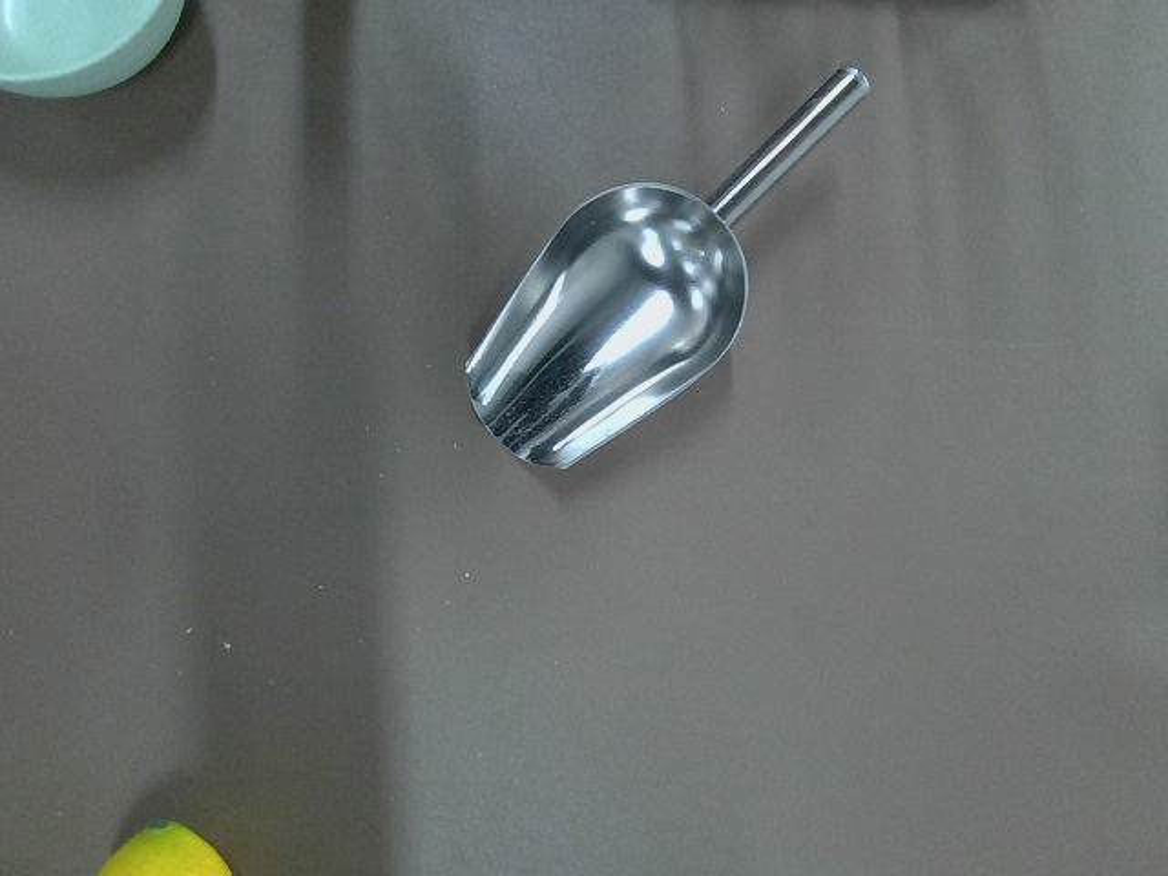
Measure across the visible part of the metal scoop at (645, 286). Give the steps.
Real size ≈ 23.7 cm
Edges: (496, 436), (860, 72)
Size in the image = sqrt((860 - 496)^2 + (436 - 72)^2) = 515 px
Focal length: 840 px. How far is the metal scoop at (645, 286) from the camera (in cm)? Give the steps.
Distance from the camera = focal length * real size / size in the image = 840 * 23.7 / 515 = 38.7 cm
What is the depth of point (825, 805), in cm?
41.5
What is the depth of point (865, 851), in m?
0.415
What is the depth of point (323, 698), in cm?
40.2
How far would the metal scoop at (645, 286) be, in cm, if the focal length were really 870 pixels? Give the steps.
Distance from the camera = focal length * real size / size in the image = 870 * 23.7 / 515 = 40.0 cm
